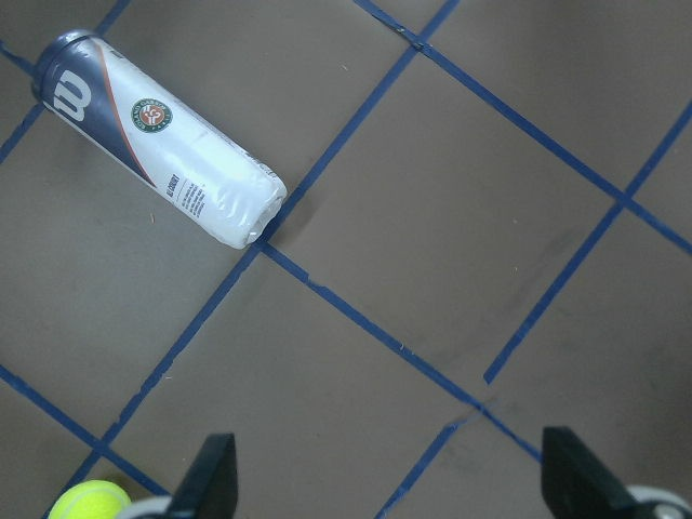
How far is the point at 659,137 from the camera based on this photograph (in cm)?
46.6

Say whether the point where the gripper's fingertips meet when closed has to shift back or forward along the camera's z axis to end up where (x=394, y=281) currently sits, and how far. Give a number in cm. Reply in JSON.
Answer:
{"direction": "forward", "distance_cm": 30.3}

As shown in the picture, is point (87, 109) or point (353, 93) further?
point (353, 93)

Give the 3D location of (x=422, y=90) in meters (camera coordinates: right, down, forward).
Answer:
(0.070, -0.159, 0.465)

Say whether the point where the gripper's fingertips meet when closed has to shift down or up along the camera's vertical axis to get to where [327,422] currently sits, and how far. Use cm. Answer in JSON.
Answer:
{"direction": "down", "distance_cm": 9.0}

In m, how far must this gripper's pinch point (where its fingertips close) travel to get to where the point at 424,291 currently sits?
0.310

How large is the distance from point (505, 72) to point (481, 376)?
0.283 metres

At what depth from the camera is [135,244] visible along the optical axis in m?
0.462

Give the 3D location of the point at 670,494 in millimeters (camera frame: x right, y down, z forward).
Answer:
(300, 216, 461)

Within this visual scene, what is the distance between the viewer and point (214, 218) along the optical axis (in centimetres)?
39.7

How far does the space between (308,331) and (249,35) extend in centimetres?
28.0

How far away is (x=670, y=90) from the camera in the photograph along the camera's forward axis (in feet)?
1.531

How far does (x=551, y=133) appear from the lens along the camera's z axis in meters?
0.466

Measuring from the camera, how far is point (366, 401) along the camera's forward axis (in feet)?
1.515

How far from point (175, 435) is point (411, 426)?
0.217 m

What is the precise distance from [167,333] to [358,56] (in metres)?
0.311

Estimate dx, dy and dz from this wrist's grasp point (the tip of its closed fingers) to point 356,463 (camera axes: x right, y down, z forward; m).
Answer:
(-0.004, 0.128, 0.301)

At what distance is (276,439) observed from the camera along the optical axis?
46.1 cm

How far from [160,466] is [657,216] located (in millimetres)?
515

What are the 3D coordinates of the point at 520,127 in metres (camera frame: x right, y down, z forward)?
(0.161, -0.125, 0.466)

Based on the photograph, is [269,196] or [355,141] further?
[355,141]

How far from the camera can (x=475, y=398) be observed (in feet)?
1.517

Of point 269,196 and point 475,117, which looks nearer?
point 269,196

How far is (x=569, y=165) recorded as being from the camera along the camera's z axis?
0.465m

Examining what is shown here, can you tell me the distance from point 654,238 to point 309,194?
32.3cm
